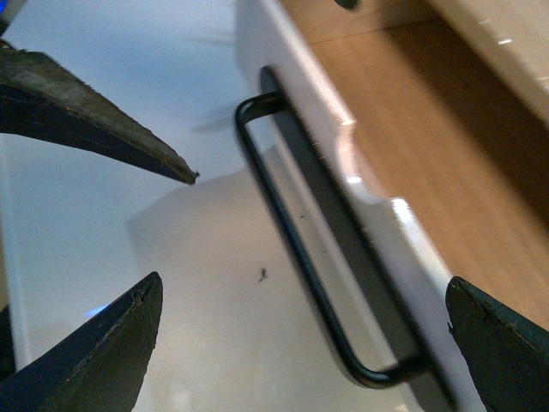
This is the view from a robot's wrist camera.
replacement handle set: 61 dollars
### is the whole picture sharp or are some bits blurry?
some bits are blurry, especially toward the edges of the photo.

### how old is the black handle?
i can't tell how old it is from a photo.

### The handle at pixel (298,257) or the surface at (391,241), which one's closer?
The surface at (391,241).

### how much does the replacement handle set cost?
61 dollars

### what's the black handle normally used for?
gripping and pulling

